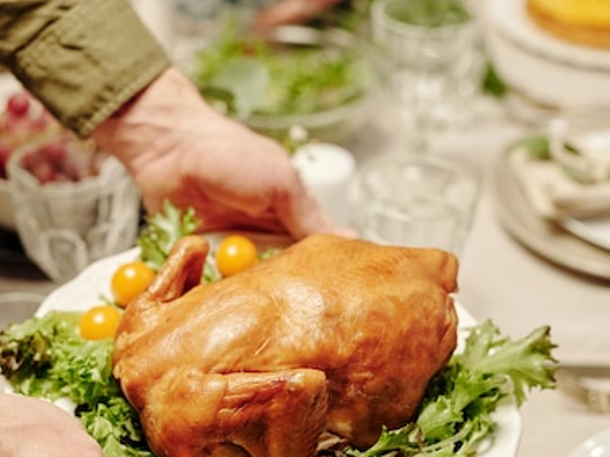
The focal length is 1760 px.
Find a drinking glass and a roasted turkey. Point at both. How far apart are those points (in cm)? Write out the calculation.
Drinking glass: at (427, 57), depth: about 149.1 cm
Roasted turkey: at (283, 355), depth: about 103.2 cm
Offset in the image plane: about 26.4 cm
Depth offset = 149.1 - 103.2 = 45.9 cm
Distance = sqrt(offset in the image plane^2 + depth offset^2) = sqrt(26.4^2 + 45.9^2) = 53.0 cm
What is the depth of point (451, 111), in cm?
152.1
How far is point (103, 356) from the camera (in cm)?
108.5
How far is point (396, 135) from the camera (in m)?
1.52
